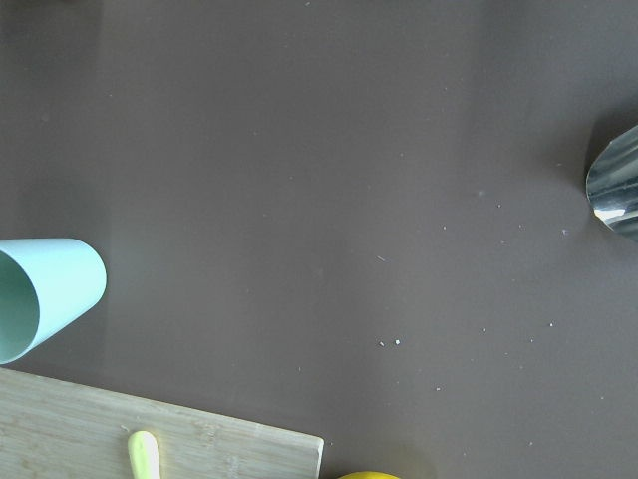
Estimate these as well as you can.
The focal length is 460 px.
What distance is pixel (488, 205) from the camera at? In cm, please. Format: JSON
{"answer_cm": 30.3}

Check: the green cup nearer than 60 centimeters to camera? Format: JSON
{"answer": true}

